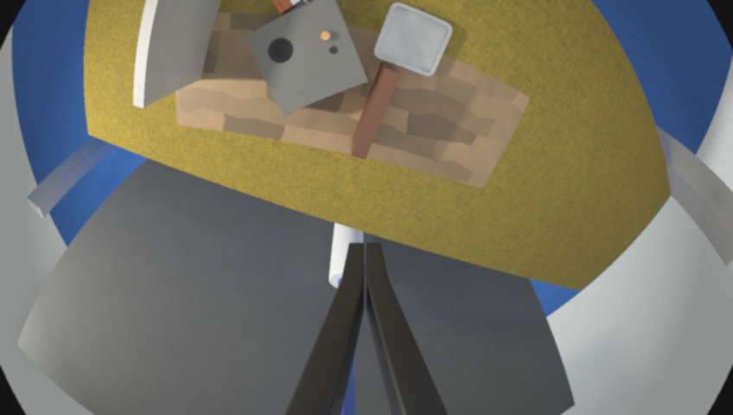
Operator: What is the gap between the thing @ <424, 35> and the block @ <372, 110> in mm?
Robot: 6mm
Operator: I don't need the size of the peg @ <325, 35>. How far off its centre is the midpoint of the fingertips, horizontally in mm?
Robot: 109mm
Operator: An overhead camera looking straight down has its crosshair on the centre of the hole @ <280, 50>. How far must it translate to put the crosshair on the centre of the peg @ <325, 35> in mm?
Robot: 61mm
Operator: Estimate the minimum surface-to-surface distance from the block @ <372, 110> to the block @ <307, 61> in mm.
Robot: 12mm
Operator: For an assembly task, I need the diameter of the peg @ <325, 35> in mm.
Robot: 11mm
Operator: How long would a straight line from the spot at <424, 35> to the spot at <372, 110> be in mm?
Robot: 145mm
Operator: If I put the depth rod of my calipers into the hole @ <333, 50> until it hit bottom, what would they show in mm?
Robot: 7mm
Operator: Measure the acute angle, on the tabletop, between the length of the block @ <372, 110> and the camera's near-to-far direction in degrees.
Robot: 21°
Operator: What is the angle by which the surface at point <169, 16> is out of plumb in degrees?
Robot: 0°
